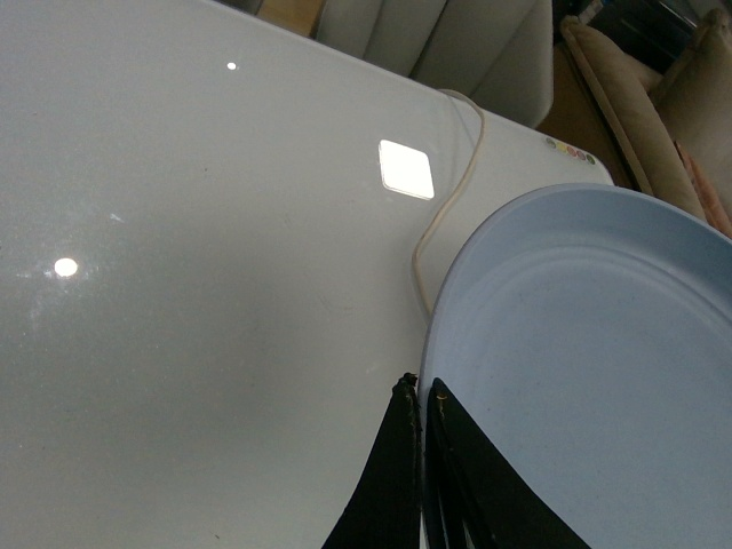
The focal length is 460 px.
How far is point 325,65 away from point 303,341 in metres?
0.393

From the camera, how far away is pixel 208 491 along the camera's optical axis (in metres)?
0.311

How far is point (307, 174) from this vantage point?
0.491 m

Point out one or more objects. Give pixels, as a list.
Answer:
- pale cord (436, 220)

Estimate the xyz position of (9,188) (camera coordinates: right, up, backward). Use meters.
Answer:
(-0.269, 0.070, -0.341)

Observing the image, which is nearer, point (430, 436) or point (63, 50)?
point (430, 436)

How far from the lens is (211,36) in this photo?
1.726 feet

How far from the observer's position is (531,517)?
64 millimetres

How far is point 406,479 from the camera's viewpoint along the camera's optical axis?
6.9 centimetres

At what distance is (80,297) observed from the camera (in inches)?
12.90

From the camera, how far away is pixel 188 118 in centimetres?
45.4

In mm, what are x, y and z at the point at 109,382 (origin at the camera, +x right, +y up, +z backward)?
(-177, -70, -311)

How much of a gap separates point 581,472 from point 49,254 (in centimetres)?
36.5

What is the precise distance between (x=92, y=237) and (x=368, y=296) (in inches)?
9.58

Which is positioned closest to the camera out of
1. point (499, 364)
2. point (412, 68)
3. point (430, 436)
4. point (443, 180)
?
point (430, 436)

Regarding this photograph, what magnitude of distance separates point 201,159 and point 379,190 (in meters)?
0.198

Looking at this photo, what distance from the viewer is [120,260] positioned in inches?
13.94

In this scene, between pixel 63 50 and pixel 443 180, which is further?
pixel 443 180
